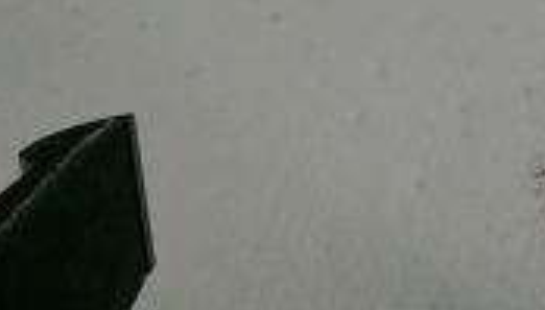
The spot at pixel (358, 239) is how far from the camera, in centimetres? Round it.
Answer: I'd say 16 cm.
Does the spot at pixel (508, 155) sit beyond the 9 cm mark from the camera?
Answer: Yes.
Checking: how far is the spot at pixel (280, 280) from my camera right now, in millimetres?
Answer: Its depth is about 160 mm.
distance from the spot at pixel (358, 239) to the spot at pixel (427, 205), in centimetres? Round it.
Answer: It comes to 2 cm.
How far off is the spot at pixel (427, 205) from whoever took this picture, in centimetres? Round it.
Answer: Somewhere near 16 cm.
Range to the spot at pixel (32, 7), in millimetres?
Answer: 245 mm.
